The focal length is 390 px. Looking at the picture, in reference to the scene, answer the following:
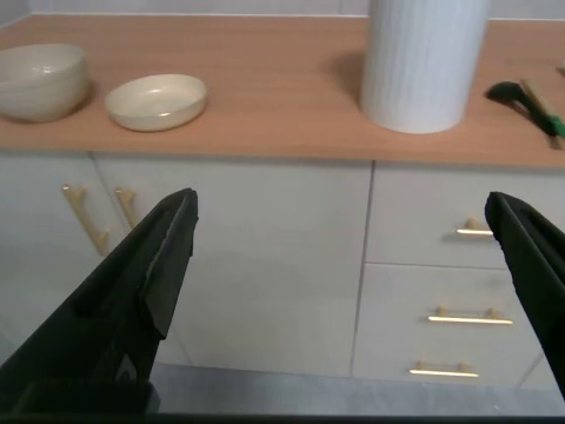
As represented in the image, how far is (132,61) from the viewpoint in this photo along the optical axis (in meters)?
0.648

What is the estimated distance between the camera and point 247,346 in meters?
0.830

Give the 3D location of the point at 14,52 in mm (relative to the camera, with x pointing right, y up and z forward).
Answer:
(-364, 218, 559)

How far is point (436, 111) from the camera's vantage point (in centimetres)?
42.7

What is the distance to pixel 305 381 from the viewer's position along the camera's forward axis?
3.150 ft

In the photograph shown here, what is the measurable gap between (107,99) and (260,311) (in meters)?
0.429

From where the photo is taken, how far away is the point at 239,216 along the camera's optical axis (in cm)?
55.1

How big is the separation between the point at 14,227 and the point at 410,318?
0.666 metres

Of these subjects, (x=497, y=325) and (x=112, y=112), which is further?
(x=497, y=325)

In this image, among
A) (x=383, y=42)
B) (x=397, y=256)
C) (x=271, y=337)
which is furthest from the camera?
(x=271, y=337)

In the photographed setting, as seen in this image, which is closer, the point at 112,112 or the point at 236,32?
the point at 112,112

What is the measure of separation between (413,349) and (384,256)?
0.294 meters

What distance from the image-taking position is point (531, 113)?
463 millimetres

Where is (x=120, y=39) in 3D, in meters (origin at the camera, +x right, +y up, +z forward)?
(-0.300, 0.322, 0.745)

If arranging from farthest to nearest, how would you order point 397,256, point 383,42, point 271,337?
point 271,337
point 397,256
point 383,42

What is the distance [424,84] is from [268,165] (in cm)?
20.2

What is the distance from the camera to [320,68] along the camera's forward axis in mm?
606

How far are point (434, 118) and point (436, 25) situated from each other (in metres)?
0.102

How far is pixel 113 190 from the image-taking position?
0.550 meters

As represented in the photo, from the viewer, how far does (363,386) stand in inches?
36.80

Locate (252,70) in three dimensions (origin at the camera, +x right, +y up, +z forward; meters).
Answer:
(-0.046, 0.222, 0.609)

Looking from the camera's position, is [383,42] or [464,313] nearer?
[383,42]

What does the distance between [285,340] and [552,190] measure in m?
0.551
